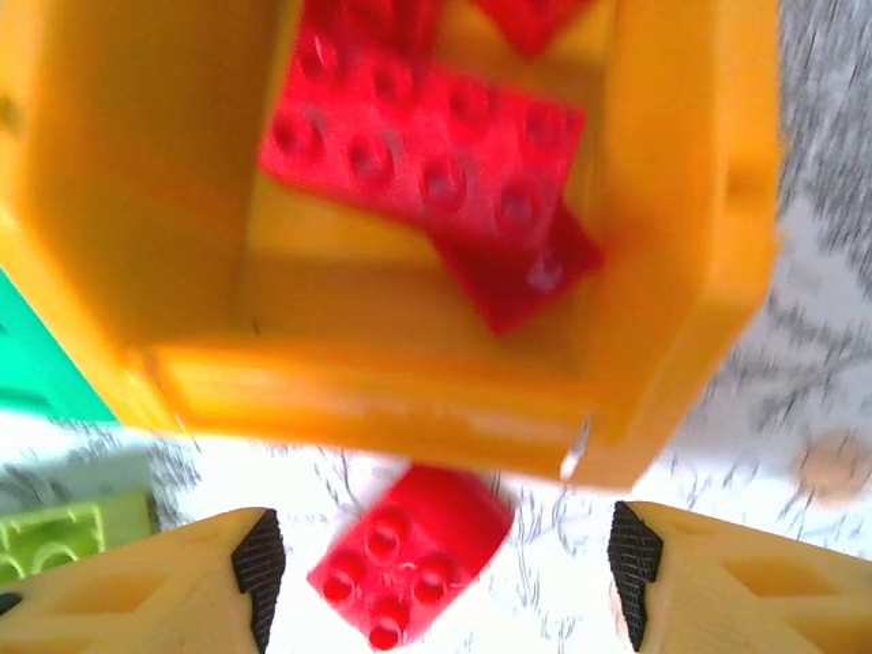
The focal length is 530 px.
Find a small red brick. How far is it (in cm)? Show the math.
Position in the image: (403, 552)
Opposite edges: (344, 619), (484, 480)
Apparent span = √((484 - 344)² + (619 - 480)²) = 197 px
Real span ≈ 5.1 cm
Depth = focal length · real span / apparent span = 530 · 5.1 / 197 = 13.7 cm
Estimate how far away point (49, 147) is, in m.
0.084
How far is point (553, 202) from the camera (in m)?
0.107
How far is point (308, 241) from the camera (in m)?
0.155
